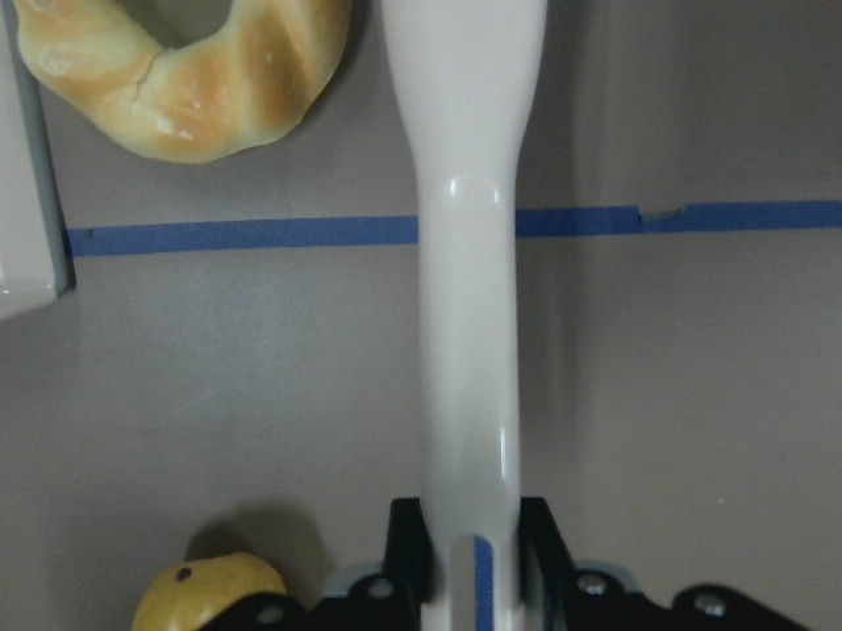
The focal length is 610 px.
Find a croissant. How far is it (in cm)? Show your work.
Position in the image: (208, 99)
Endpoints: (41, 81), (328, 81)
Apparent span = 328 − 41 = 287 px
Actual span ≈ 8.6 cm
Depth = focal length × actual span / apparent span = 610 × 8.6 / 287 = 18.3 cm
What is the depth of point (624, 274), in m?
0.21
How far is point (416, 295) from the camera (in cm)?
21.7
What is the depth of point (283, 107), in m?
0.18
